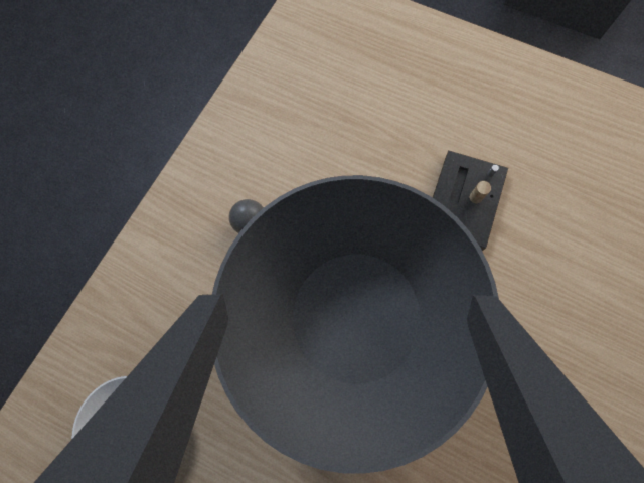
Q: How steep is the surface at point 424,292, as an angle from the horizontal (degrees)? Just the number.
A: 55
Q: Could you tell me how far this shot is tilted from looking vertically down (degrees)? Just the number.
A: 16
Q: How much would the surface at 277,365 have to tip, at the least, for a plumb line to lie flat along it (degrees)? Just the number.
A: 29
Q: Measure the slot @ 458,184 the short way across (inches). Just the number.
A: 0.4
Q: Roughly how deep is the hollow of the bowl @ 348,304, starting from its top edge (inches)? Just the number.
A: 4.3
